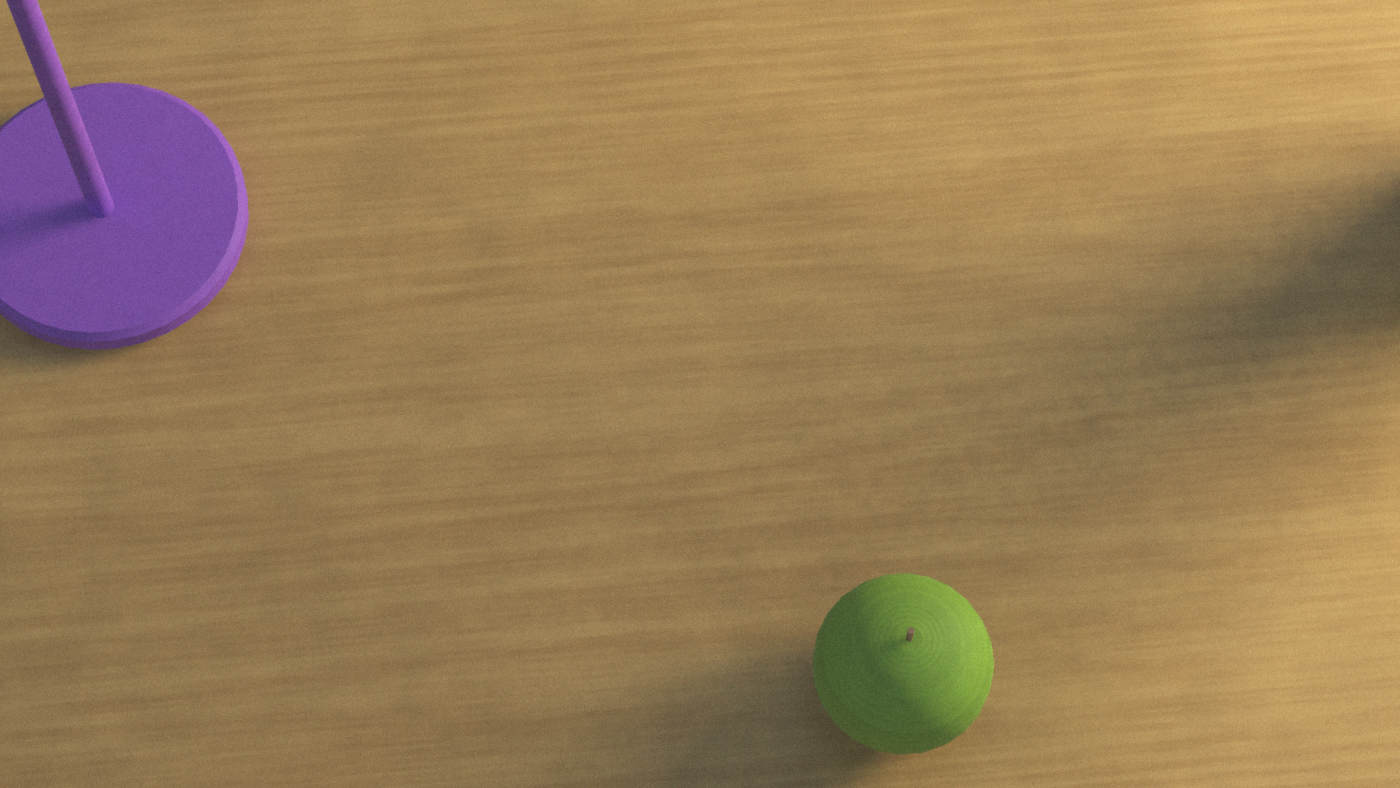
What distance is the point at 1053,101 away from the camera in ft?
4.360

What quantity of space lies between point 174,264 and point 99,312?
0.036 meters

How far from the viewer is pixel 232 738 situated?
1.219 meters

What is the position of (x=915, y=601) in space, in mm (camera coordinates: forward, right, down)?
(1179, 82, 79)

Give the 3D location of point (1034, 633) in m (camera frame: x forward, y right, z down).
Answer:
(1.240, 0.133, 0.095)

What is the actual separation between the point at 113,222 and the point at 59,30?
0.103 metres

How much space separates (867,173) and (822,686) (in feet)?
0.793

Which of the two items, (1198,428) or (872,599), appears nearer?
(872,599)

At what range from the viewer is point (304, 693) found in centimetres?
122.7

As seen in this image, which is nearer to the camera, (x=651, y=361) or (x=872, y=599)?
(x=872, y=599)

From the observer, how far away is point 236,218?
1288 mm

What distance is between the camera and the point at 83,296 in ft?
4.180

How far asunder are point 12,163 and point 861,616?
0.408 meters

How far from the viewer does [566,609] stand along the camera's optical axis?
4.071 feet

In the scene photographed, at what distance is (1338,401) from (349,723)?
42.3cm

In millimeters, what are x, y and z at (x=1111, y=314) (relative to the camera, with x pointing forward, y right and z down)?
(1292, 171, -33)

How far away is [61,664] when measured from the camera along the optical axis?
123.0 cm

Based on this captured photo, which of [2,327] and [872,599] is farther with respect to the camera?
[2,327]

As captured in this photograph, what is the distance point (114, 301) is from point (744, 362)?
259 millimetres

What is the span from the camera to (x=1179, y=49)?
4.393 feet

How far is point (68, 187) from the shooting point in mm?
1293
